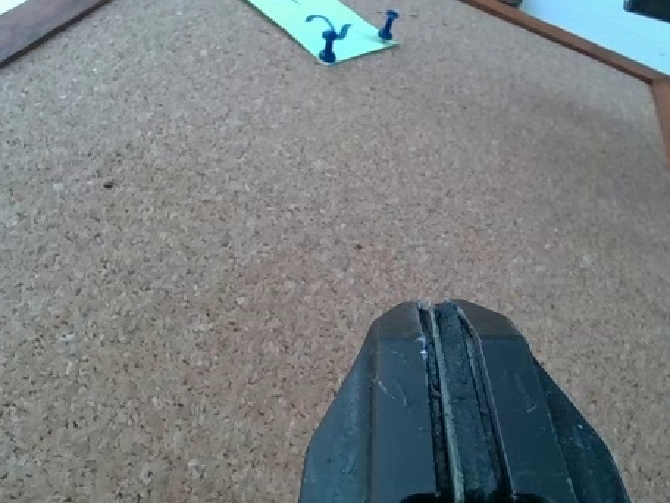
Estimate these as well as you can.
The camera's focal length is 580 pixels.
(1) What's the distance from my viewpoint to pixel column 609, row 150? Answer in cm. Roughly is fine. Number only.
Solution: 28
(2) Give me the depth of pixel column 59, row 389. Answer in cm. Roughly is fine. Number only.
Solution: 13
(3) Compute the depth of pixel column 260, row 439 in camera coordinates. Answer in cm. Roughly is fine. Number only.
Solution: 14
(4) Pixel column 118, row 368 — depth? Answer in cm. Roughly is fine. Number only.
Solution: 14
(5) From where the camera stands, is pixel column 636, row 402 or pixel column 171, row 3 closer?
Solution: pixel column 636, row 402
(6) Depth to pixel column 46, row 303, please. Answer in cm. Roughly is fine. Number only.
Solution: 15
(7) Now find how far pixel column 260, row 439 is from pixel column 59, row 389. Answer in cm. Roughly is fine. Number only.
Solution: 5
